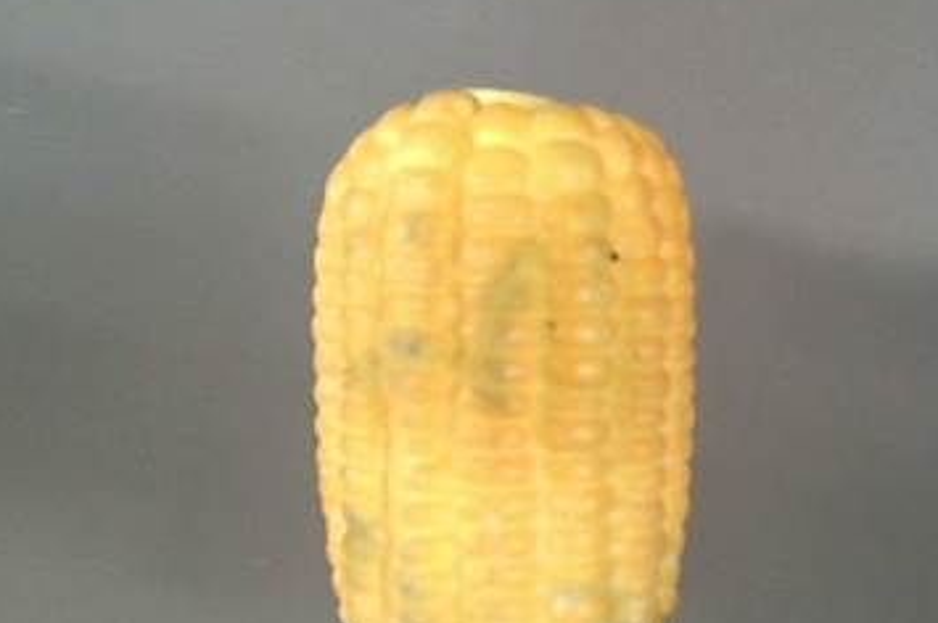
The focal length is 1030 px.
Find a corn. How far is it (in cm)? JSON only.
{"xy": [505, 296], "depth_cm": 11.2}
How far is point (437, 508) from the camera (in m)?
0.12
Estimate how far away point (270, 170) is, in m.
0.33
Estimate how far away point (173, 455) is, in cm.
35.3
